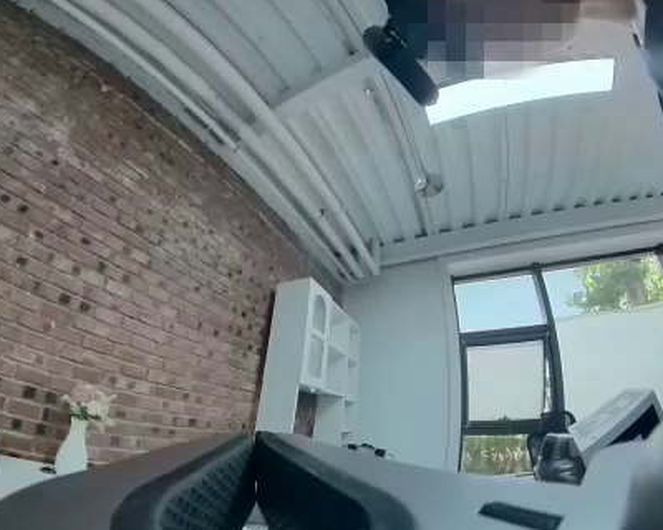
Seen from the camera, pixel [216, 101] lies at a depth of 129 cm.
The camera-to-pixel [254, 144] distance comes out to 154 cm.
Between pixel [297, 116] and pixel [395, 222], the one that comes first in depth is pixel [297, 116].
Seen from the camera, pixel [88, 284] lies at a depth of 67 cm.
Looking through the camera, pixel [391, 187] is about 249 cm away.
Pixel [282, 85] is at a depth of 163 cm.
